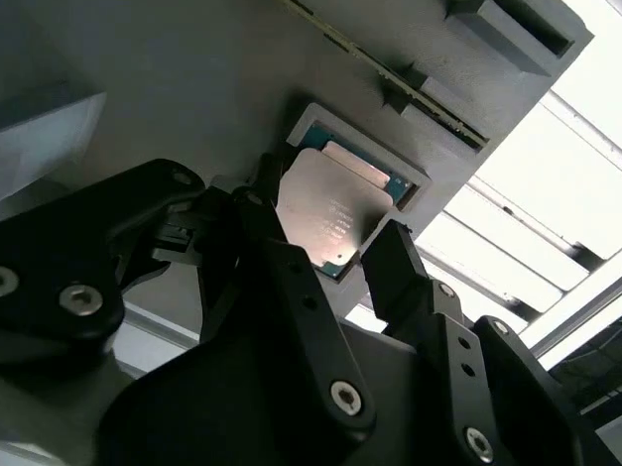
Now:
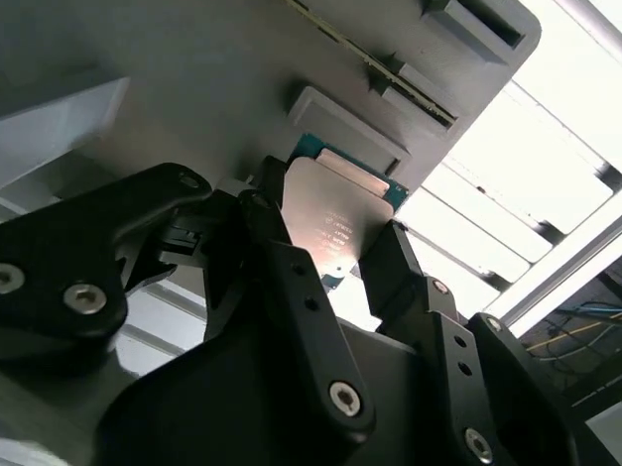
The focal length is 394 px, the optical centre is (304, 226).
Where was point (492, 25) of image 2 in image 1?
[533, 29]
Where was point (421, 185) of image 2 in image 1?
[442, 210]
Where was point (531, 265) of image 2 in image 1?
[564, 293]
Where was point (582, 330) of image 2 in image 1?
hidden
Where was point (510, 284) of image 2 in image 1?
[540, 313]
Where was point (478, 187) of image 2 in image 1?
[504, 208]
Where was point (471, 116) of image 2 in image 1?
[503, 135]
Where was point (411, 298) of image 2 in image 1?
on the gripper
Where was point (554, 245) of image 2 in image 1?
[590, 271]
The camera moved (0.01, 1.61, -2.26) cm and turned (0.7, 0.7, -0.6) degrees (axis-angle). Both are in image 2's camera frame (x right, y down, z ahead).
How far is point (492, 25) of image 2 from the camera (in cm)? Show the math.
Match in image 1: (533, 29)
Lens distortion: small
Corrected for the turn = (533, 29) rotated by (-0.7, -0.7, 0.6) degrees = (527, 39)
Shift in x = 527 − 492 = 35 px
Pixels from centre = 527 − 304 = 223 px
Depth = (focal length × move right − pixels from centre × move ahead) / shift = (394 × 0.01 − 223 × (-2.26)) / 35 = (3.94 − (-503.98)) / 35 = 507.92 / 35 = 14.5 cm
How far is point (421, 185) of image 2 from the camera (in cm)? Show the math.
Match in image 1: (442, 210)
Lens distortion: small
Corrected for the turn = (442, 210) rotated by (-0.7, -0.7, 0.6) degrees = (437, 216)
Shift in y = 216 − 185 = 31 px
Pixels from centre = 216 − 226 = -10 px
Depth = (focal length × move down − pixels from centre × move ahead) / shift = (394 × 1.61 − (-10) × (-2.26)) / 31 = (634.34 − 22.6) / 31 = 611.74 / 31 = 19.7 cm
